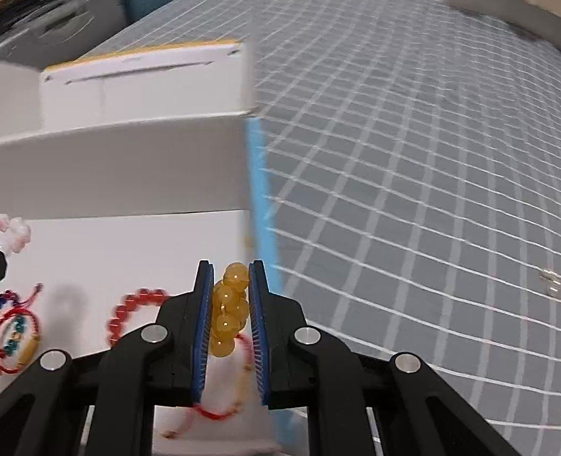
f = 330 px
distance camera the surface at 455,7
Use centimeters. 77.7cm
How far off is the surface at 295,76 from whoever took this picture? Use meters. 0.543m
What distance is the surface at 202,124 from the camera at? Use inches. 9.7in
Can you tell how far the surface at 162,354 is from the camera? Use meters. 0.069m
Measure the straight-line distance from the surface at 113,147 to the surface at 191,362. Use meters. 0.242m
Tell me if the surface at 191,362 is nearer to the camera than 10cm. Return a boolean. true
